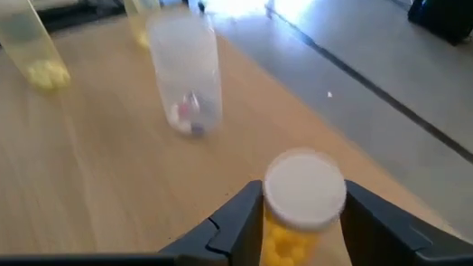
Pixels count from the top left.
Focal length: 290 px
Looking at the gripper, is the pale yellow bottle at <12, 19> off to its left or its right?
left
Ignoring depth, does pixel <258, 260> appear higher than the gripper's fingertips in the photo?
no
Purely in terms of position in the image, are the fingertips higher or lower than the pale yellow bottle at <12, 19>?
lower
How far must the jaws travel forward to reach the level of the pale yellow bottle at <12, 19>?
2.6 inches
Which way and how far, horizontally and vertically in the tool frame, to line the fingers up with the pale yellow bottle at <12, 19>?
left: 5.9 inches / up: 2.4 inches
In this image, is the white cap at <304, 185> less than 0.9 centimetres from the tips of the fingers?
no
